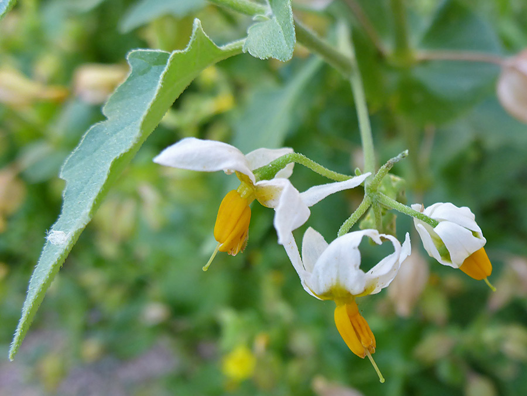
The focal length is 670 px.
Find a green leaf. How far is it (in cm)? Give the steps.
Position in the image: (115, 148)
Opposite edges: (9, 357), (197, 19)
Apparent size = sqrt((197 - 9)^2 + (357 - 19)^2) = 387 px
Physical size: about 2.8 cm
Depth = focal length * physical size / apparent size = 670 * 2.8 / 387 = 4.8 cm
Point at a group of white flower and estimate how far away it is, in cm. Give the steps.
Position in the image: (318, 253)
Opposite edges: (154, 159), (484, 278)
Apparent size = sqrt((484 - 154)^2 + (278 - 159)^2) = 351 px
Physical size: about 2.5 cm
Depth = focal length * physical size / apparent size = 670 * 2.5 / 351 = 4.8 cm
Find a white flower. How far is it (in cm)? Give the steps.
Position in the image: (250, 188)
Opposite edges: (158, 155), (310, 213)
Apparent size = sqrt((310 - 158)^2 + (213 - 155)^2) = 163 px
Physical size: about 1.2 cm
Depth = focal length * physical size / apparent size = 670 * 1.2 / 163 = 4.9 cm
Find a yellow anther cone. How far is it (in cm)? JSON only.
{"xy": [356, 332], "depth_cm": 4.9}
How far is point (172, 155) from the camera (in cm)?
4.5
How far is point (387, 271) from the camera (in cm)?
4.6
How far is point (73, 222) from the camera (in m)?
0.046
